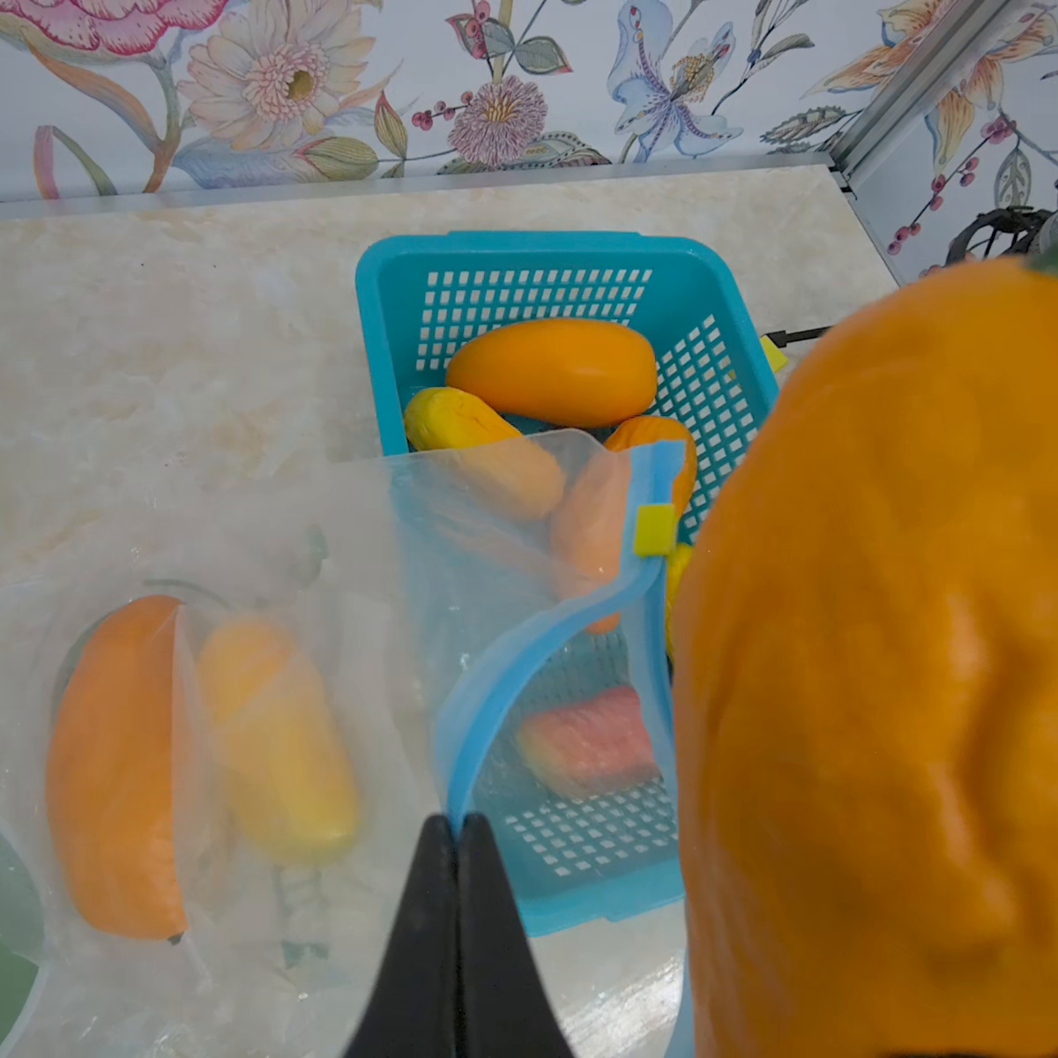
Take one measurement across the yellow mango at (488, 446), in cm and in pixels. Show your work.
Actual span: about 4.5 cm
Opposite edges: (464, 478), (507, 422)
Span in pixels = sqrt((507 - 464)^2 + (478 - 422)^2) = 71 px
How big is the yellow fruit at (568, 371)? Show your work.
Actual span: about 14.2 cm
Opposite edges: (453, 361), (657, 380)
Span in pixels = sqrt((657 - 453)^2 + (380 - 361)^2) = 205 px
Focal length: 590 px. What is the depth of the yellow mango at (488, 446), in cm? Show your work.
Depth = focal length * actual span / span in pixels = 590 * 4.5 / 71 = 37.4 cm
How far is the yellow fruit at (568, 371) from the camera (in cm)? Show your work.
Depth = focal length * actual span / span in pixels = 590 * 14.2 / 205 = 40.9 cm
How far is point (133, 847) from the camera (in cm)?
26.0
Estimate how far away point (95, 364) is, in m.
0.394
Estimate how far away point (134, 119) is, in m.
0.416
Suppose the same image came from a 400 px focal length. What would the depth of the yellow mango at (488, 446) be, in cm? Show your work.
Depth = focal length * actual span / span in pixels = 400 * 4.5 / 71 = 25.4 cm
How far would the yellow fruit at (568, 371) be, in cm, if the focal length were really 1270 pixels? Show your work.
Depth = focal length * actual span / span in pixels = 1270 * 14.2 / 205 = 88.0 cm
